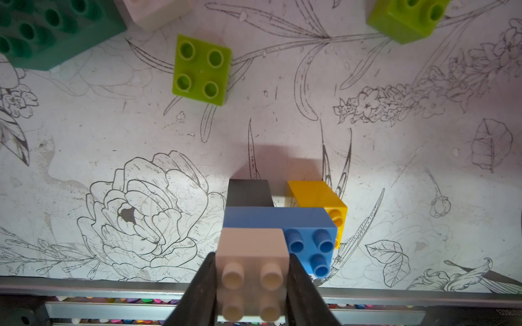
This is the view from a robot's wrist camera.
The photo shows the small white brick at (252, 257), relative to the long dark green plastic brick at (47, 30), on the right.
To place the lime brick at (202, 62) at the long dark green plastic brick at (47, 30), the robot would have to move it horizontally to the left in the image.
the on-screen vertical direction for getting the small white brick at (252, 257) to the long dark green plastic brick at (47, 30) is up
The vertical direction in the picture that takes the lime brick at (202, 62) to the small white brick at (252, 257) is down.
